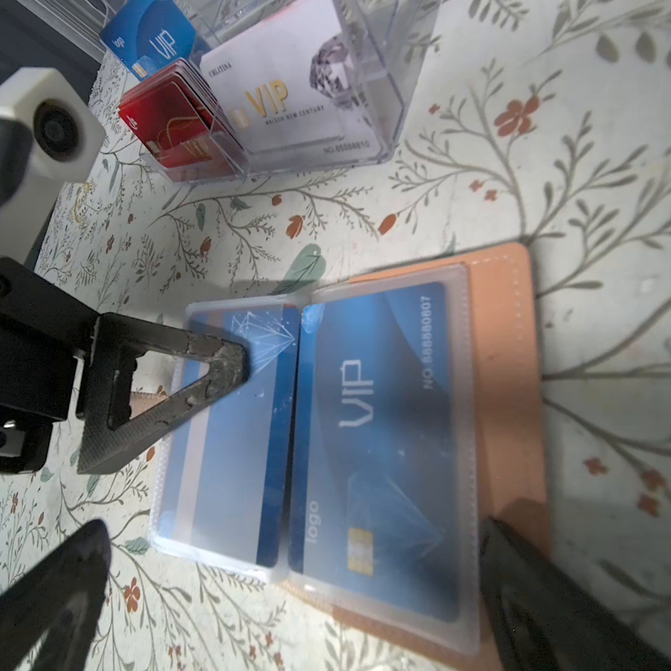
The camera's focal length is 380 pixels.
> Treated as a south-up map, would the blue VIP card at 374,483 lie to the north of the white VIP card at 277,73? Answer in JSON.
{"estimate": "yes"}
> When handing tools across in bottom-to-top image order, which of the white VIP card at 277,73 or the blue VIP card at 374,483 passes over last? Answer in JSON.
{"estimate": "the white VIP card"}
